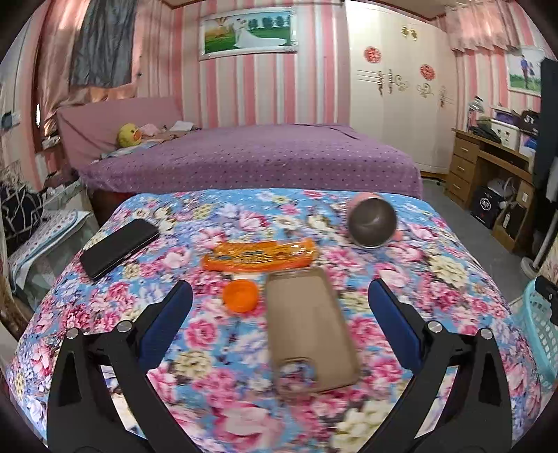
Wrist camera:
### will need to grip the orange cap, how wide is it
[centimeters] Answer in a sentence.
A grasp on the orange cap requires a jaw opening of about 3.9 centimeters.

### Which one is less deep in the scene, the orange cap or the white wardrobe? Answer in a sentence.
When the orange cap and the white wardrobe are compared by distance to the camera, the closer is the orange cap.

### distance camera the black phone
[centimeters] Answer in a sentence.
The black phone has a depth from the camera of 26.5 centimeters.

